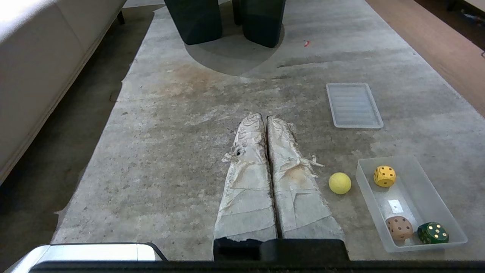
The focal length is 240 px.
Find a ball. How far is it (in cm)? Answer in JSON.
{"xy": [339, 181], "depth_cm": 74.2}
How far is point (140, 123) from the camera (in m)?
1.064
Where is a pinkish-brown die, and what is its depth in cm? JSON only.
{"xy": [399, 226], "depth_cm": 64.0}
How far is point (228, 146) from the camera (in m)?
0.932
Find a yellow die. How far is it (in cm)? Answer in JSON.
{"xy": [384, 173], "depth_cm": 74.5}
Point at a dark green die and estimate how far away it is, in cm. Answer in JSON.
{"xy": [432, 232], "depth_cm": 62.5}
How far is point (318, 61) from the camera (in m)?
1.251
